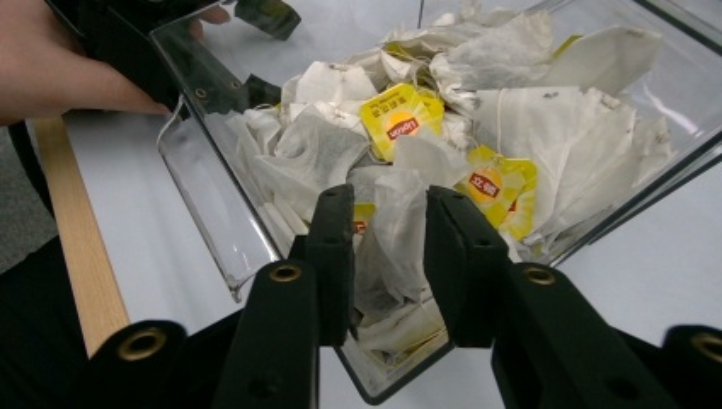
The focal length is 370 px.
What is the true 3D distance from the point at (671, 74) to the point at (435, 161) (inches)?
about 9.2 in
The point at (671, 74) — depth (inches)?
about 9.6 in
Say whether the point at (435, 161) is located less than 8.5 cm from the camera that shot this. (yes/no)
no
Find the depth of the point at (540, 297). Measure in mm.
about 64 mm
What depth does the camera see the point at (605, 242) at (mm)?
about 194 mm
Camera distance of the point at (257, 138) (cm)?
about 16.4 cm
